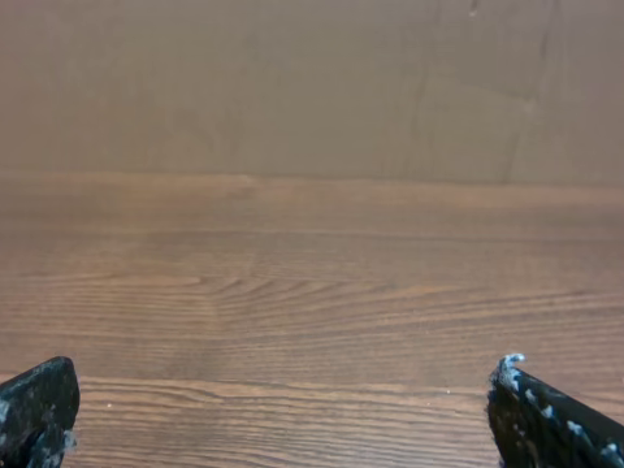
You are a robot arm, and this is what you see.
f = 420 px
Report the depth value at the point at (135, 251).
43.3 centimeters
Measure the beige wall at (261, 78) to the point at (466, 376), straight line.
43.3 centimeters
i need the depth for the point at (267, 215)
51.5 centimeters
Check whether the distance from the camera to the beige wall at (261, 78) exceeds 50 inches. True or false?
False
